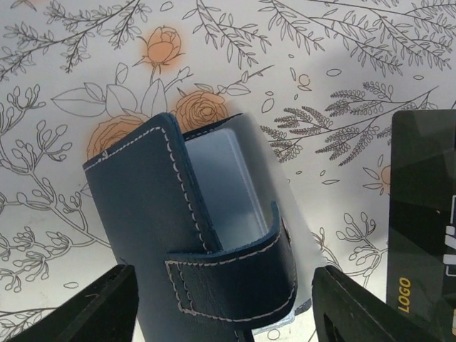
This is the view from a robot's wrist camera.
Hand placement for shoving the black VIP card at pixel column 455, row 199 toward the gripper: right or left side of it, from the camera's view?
Right.
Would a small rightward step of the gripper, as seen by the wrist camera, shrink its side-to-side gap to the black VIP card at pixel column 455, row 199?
Yes.
